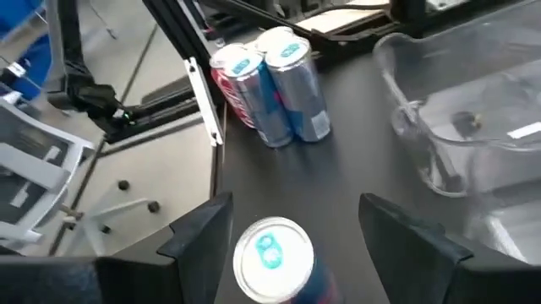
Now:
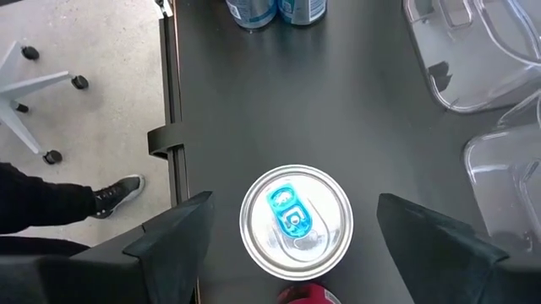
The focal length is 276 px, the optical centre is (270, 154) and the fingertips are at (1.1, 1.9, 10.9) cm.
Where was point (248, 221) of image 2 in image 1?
[241, 264]
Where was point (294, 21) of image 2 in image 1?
[306, 139]
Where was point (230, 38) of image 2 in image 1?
[261, 155]
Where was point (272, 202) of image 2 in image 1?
[258, 246]
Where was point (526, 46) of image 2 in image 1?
[455, 134]
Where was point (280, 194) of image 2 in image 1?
[264, 240]
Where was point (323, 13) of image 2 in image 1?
[328, 132]
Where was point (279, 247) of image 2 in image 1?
[260, 279]
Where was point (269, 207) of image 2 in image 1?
[255, 250]
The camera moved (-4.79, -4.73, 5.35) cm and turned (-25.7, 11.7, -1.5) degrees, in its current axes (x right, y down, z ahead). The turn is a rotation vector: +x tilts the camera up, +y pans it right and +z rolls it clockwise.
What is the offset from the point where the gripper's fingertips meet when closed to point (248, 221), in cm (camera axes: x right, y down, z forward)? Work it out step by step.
In image 1: (241, 264)
Lens distortion: small
Corrected for the turn = (241, 264) rotated by (25.7, -11.7, 1.5) degrees = (184, 135)
Parallax in y = 135 - 221 = -86 px
Pixels from centre = 135 - 154 = -19 px
Depth = (focal length × move down - pixels from centre × move ahead) / parallax = (276 × (-4.73) - (-19) × 5.35) / (-86) = (-1305.48 - (-101.65)) / (-86) = -1203.83 / (-86) = 14.0 cm
Right of the camera = (x - centre x) × depth / focal length = (248 - 270) × 14.0 / 276 = -1.1 cm
Down from the camera = (y - centre y) × depth / focal length = (221 - 154) × 14.0 / 276 = 3.4 cm
From the fingertips = (right, down, depth) - fingertips = (-1.1, 3.4, 14.0) - (1.1, 1.9, 10.9) = (-2.2, 1.5, 3.1) cm
Between the fingers? no
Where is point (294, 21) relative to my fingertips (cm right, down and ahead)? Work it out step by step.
In image 1: (306, 139)
Lens distortion: small
Corrected for the turn = (306, 139) rotated by (25.7, -11.7, 1.5) degrees = (252, 3)
Parallax in x = 252 - 294 = -42 px
Pixels from centre = 252 - 270 = -18 px
Depth = (focal length × move right - pixels from centre × move ahead) / parallax = (276 × (-4.79) - (-18) × 5.35) / (-42) = (-1322.04 - (-96.3)) / (-42) = -1225.74 / (-42) = 29.2 cm
Right of the camera = (x - centre x) × depth / focal length = (294 - 270) × 29.2 / 276 = 2.5 cm
Down from the camera = (y - centre y) × depth / focal length = (21 - 154) × 29.2 / 276 = -14.1 cm
From the fingertips = (right, down, depth) - fingertips = (2.5, -14.1, 29.2) - (1.1, 1.9, 10.9) = (1.4, -16.0, 18.3) cm
Between the fingers? no
